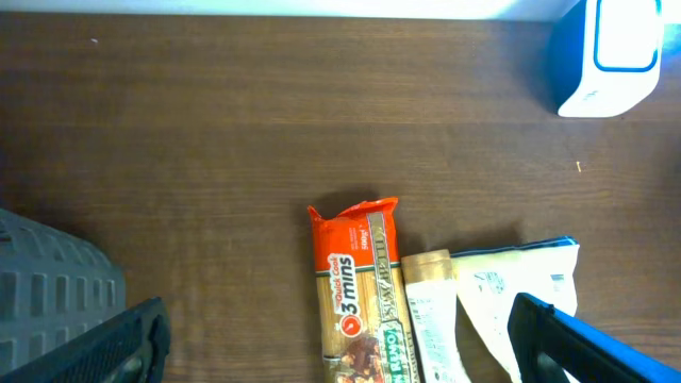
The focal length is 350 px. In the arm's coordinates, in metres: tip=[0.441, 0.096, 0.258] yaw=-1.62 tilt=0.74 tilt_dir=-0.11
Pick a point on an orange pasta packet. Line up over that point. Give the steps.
Orange pasta packet: at (367, 340)
Where the gripper would land: (324, 297)
Gap right in the image ≈ 0.040 m
Gap up in the image ≈ -0.037 m
Image right, in the arm's axes = (cos(yaw), sin(yaw)) = (cos(-1.62), sin(-1.62)) = (-0.049, -0.999)
Image up, in the arm's axes = (-sin(yaw), cos(yaw)) = (0.999, -0.049)
Move = gap right * image right + gap up * image up = 0.040 * (-0.049, -0.999) + (-0.037) * (0.999, -0.049) = (-0.039, -0.038) m
Goal = tip + move = (0.441, 0.096) + (-0.039, -0.038) = (0.402, 0.058) m
Distance to move = sqrt((-0.039)^2 + (-0.038)^2) = 0.054 m
Already lined up (within 0.02 m)? 0.054 >= 0.02, so no
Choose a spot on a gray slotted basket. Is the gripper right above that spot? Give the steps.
Gray slotted basket: at (62, 283)
Where the gripper would land: (324, 297)
Gap right in the image ≈ -0.183 m
Gap up in the image ≈ 0.008 m
Image right, in the arm's axes = (cos(yaw), sin(yaw)) = (cos(-1.62), sin(-1.62)) = (-0.049, -0.999)
Image up, in the arm's axes = (-sin(yaw), cos(yaw)) = (0.999, -0.049)
Move = gap right * image right + gap up * image up = -0.183 * (-0.049, -0.999) + 0.008 * (0.999, -0.049) = (0.017, 0.182) m
Goal = tip + move = (0.441, 0.096) + (0.017, 0.182) = (0.458, 0.278) m
Distance to move = sqrt(0.017^2 + 0.182^2) = 0.183 m
Lined up (within 0.02 m)? 0.183 >= 0.02, so no
